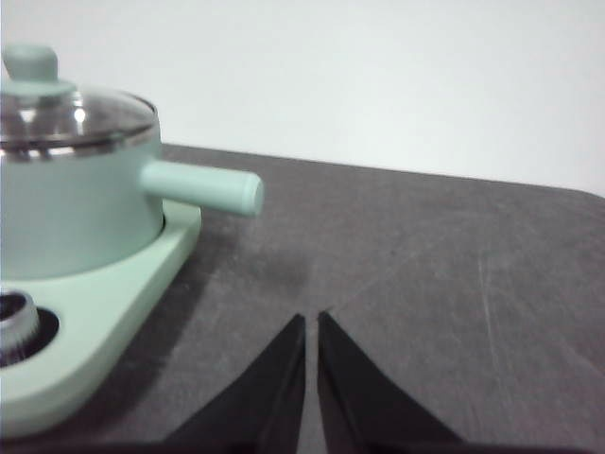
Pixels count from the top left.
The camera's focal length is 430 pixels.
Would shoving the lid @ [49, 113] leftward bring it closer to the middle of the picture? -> No
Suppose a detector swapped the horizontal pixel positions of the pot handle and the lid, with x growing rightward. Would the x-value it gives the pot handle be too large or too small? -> Too small
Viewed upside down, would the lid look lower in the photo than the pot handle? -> Yes
